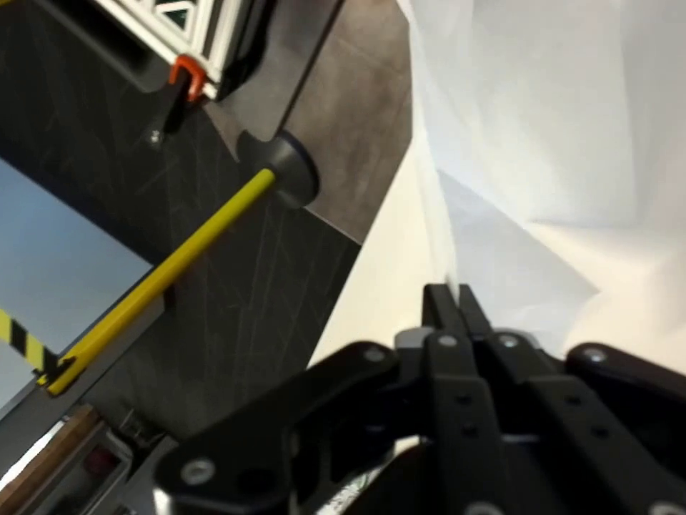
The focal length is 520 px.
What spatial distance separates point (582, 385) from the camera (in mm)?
101

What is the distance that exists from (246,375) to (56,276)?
1.580 m

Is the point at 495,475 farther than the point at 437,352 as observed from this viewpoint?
No

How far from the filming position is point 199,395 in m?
5.188

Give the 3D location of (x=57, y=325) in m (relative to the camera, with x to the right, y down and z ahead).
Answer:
(-1.545, 0.370, 2.863)

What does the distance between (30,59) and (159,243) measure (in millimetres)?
1141

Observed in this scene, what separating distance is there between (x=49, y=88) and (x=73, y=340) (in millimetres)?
1308

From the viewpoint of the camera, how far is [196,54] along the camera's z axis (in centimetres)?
46.3

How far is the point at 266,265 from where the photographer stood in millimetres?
2696

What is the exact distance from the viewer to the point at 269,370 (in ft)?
12.175

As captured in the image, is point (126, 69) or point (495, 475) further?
point (126, 69)

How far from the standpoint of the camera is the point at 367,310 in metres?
0.605

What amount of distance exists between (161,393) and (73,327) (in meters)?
3.381

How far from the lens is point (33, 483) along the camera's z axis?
264.09 inches

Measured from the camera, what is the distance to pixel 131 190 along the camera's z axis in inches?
113.89

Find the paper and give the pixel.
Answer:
[532, 122]

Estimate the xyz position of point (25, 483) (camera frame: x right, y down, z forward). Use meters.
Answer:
(-4.012, 2.862, 6.684)

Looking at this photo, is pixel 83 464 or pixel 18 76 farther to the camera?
pixel 83 464
